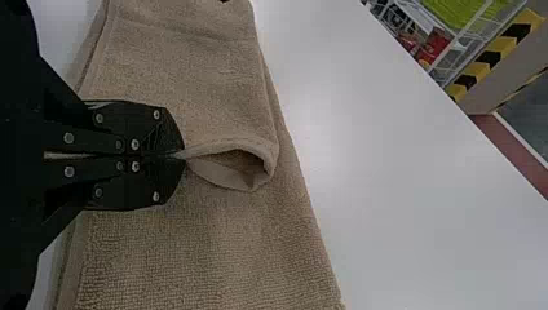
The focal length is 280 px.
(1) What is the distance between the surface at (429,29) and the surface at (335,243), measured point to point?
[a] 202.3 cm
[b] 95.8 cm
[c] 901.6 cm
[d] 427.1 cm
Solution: a
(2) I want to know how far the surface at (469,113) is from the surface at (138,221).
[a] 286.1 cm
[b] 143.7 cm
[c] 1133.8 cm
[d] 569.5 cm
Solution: a
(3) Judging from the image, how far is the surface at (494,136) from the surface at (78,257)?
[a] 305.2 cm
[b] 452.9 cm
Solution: a
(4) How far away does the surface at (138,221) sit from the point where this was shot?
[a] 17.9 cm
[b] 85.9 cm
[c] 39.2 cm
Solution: a
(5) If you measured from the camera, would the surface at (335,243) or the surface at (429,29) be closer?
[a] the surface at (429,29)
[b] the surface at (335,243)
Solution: b
